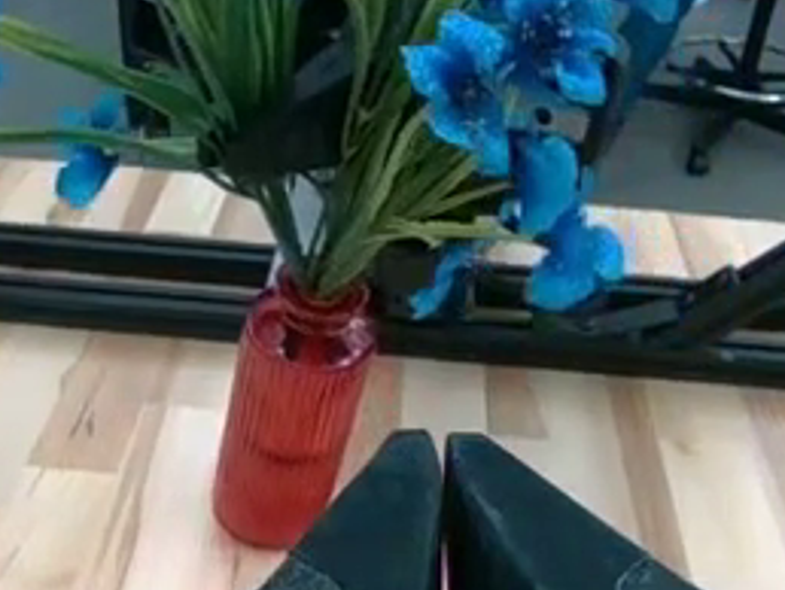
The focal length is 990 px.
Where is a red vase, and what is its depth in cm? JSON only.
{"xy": [308, 348], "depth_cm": 37.9}
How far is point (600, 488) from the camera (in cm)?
46.8
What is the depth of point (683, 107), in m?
2.727
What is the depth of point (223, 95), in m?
0.272
